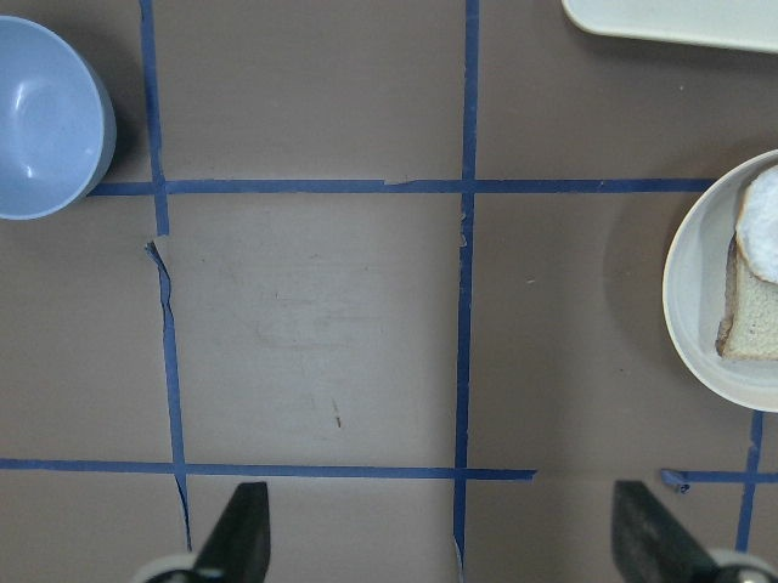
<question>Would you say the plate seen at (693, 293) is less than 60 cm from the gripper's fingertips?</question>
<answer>Yes.</answer>
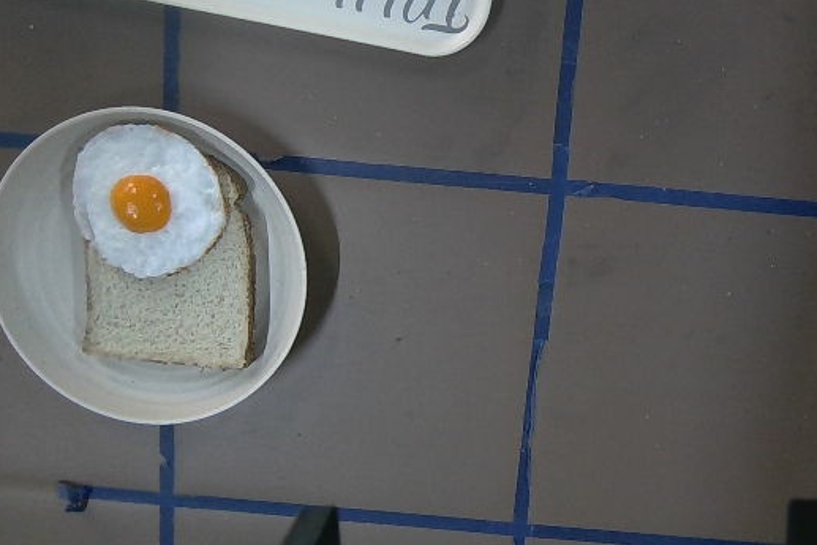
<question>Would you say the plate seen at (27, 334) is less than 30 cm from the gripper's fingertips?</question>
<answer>No.</answer>
